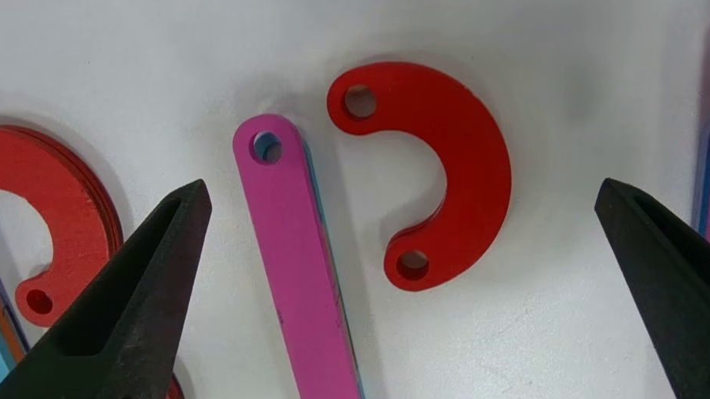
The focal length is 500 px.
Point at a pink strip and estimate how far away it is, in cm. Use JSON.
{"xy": [277, 182], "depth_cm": 14.4}
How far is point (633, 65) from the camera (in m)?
0.133
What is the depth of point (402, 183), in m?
0.150
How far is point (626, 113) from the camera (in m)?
0.137
